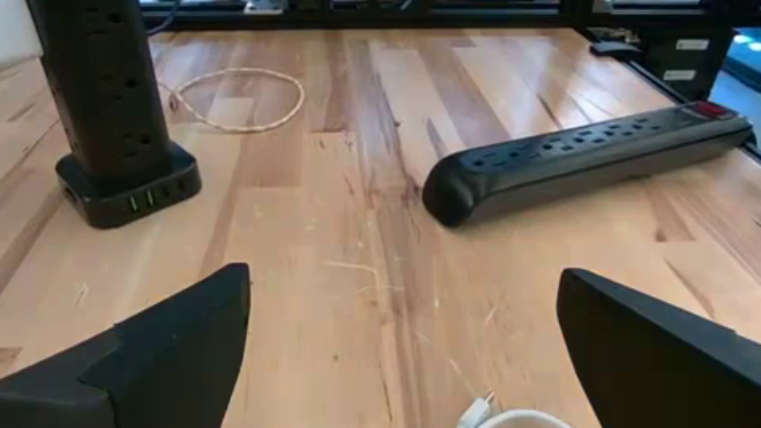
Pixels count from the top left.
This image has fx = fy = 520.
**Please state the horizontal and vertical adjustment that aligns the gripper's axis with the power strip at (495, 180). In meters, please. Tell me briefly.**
Move 0.08 m right and 0.05 m down.

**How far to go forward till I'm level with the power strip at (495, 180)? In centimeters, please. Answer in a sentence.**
For the fingertips to be even with the power strip at (495, 180), the arm must advance 23 cm.

